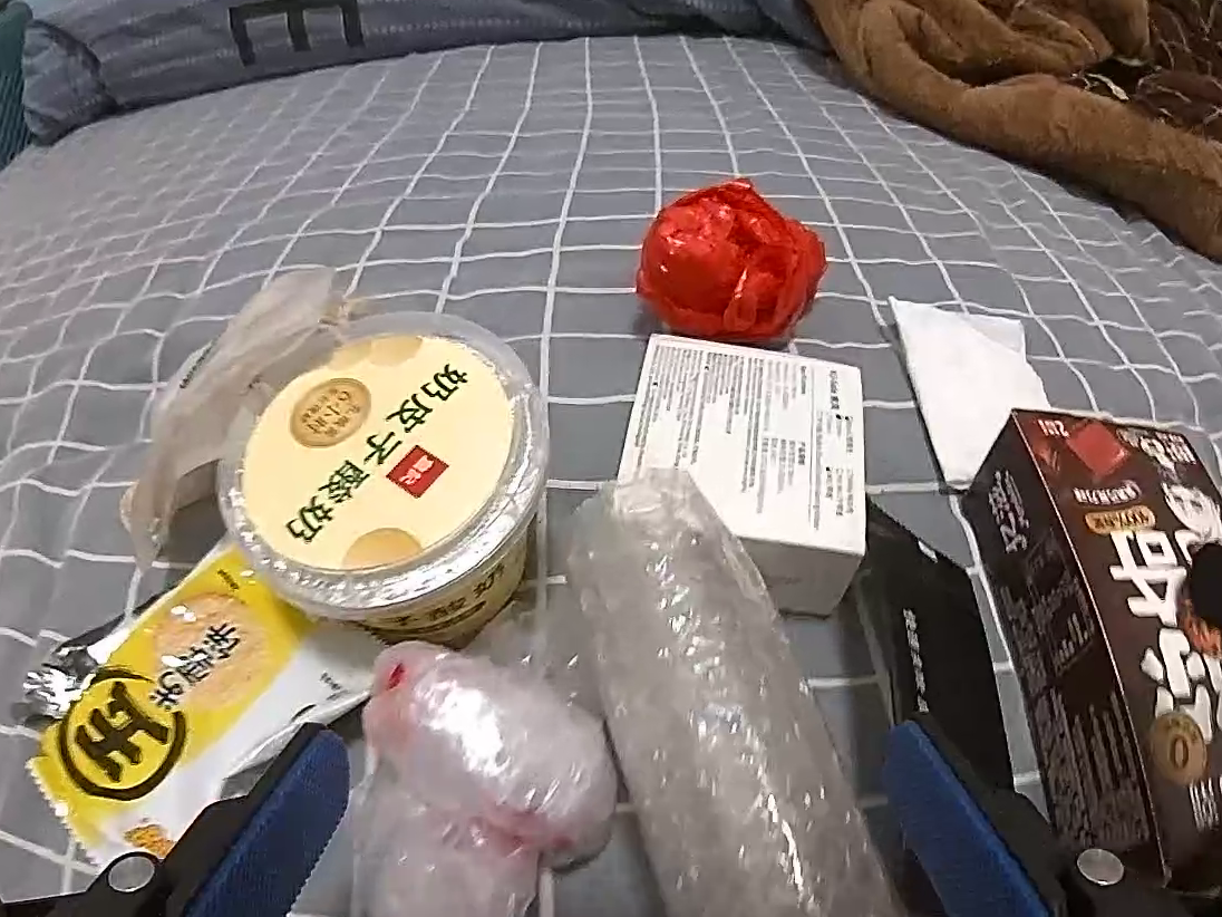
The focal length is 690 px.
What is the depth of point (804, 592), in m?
0.192
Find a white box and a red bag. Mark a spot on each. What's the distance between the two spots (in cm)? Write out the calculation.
White box: at (766, 430), depth ≈ 19.3 cm
Red bag: at (723, 263), depth ≈ 23.5 cm
Difference in the image plane ≈ 7.0 cm
Depth difference = 23.5 − 19.3 = 4.2 cm
Straight-line distance = √(difference in the image plane² + depth difference²) = √(7.0² + 4.2²) = 8.2 cm
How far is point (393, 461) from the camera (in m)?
0.160
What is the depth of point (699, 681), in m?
0.128
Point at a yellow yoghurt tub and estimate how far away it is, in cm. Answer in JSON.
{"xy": [382, 485], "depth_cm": 15.7}
